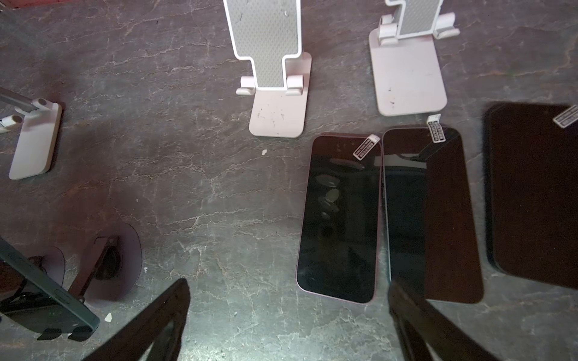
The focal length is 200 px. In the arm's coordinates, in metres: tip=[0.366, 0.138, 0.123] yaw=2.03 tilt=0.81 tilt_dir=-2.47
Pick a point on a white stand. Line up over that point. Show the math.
White stand: pixel (410, 89)
Where the gripper would land: (310, 271)
Offset right in the image ≈ 0.113 m
Offset up in the image ≈ 0.172 m
Image right, in the arm's axes = (cos(yaw), sin(yaw)) = (cos(2.03), sin(2.03)) = (-0.443, 0.896)
Image up, in the arm's axes = (-sin(yaw), cos(yaw)) = (-0.896, -0.443)
Move = offset right · image right + offset up · image up = 0.113 · (-0.443, 0.896) + 0.172 · (-0.896, -0.443) = (-0.204, 0.025) m
Goal = tip + move = (0.366, 0.138) + (-0.204, 0.025) = (0.162, 0.163) m
Length of the move = √((-0.204)² + 0.025²) = 0.206 m
Lined up already (within 0.02 m)? 0.206 ≥ 0.02, so no
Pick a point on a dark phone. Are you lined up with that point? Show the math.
Dark phone: pixel (338, 248)
Where the gripper would land: (310, 271)
Offset right in the image ≈ 0.027 m
Offset up in the image ≈ 0.019 m
Image right, in the arm's axes = (cos(yaw), sin(yaw)) = (cos(2.03), sin(2.03)) = (-0.443, 0.896)
Image up, in the arm's axes = (-sin(yaw), cos(yaw)) = (-0.896, -0.443)
Move = offset right · image right + offset up · image up = 0.027 · (-0.443, 0.896) + 0.019 · (-0.896, -0.443) = (-0.029, 0.016) m
Goal = tip + move = (0.366, 0.138) + (-0.029, 0.016) = (0.337, 0.154) m
Length of the move = √((-0.029)² + 0.016²) = 0.033 m
Lined up (within 0.02 m)? 0.033 ≥ 0.02, so no
